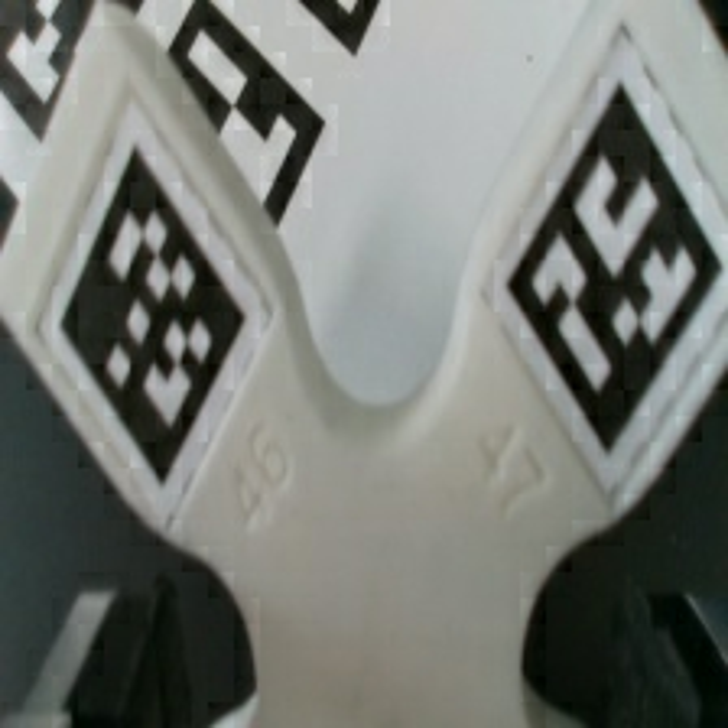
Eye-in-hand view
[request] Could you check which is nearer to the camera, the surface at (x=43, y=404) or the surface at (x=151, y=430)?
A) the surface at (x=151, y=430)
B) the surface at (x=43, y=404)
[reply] A
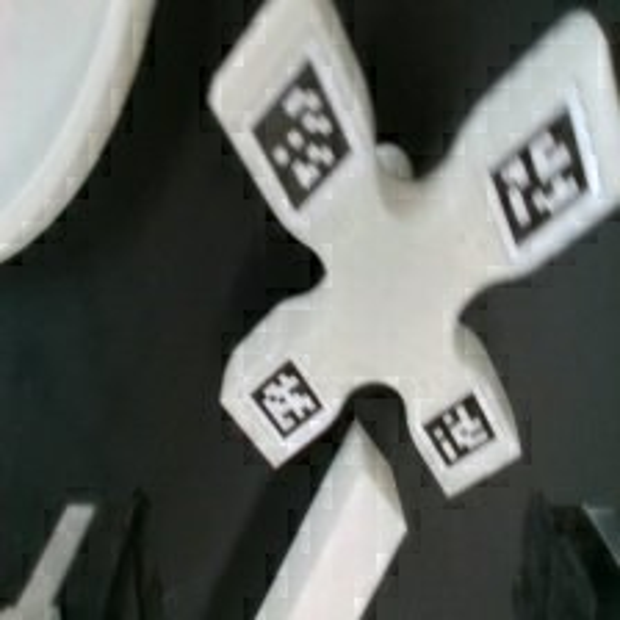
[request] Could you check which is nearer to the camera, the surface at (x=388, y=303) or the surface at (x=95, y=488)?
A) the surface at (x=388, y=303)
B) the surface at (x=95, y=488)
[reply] A
